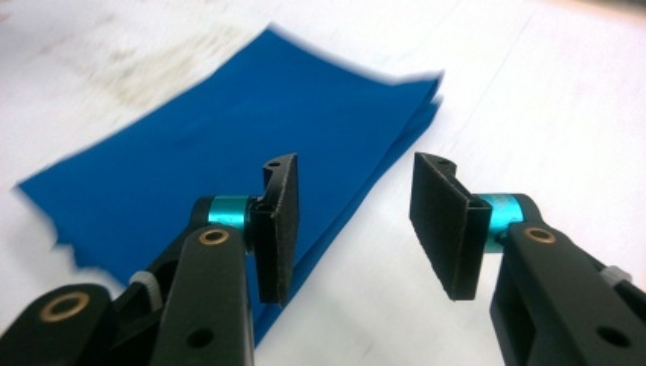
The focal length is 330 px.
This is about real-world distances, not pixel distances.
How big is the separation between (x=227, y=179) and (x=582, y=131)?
0.25 meters

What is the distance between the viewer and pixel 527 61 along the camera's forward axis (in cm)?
28.7

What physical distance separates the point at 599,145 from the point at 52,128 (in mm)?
394

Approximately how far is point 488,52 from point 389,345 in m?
0.27

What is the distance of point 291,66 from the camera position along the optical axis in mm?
265

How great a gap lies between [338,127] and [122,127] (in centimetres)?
15.9

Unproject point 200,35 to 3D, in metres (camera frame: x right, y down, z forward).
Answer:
(-0.115, -0.141, 0.313)

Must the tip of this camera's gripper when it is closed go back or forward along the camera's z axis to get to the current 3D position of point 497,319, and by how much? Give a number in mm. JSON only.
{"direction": "back", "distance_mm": 36}

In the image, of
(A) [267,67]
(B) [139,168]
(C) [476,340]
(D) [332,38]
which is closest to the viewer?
(C) [476,340]

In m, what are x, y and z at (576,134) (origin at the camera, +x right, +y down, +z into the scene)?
(0.183, -0.035, 0.236)

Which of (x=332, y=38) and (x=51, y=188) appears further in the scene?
(x=332, y=38)

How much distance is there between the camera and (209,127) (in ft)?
0.77

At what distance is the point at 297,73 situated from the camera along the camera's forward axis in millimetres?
259

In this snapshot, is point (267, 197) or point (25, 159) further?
point (25, 159)

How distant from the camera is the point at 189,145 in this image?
0.737 ft

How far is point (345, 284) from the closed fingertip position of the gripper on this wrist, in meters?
0.08

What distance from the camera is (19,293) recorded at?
6.91 inches

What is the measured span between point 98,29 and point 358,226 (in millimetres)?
328

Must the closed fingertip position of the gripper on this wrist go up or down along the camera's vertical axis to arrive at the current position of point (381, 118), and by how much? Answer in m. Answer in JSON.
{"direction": "up", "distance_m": 0.052}

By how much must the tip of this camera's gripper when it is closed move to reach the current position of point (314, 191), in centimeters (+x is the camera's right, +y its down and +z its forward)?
(-1.3, -0.4, 8.3)

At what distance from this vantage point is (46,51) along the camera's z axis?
30.4cm

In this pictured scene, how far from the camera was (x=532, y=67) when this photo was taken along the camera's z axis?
0.28 meters

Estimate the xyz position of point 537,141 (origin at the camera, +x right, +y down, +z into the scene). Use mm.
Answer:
(152, -30, 232)

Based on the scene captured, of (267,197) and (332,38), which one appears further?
(332,38)

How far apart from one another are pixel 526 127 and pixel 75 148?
1.063ft

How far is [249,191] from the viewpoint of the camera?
0.649ft

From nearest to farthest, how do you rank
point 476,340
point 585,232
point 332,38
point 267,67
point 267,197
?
point 267,197, point 476,340, point 585,232, point 267,67, point 332,38
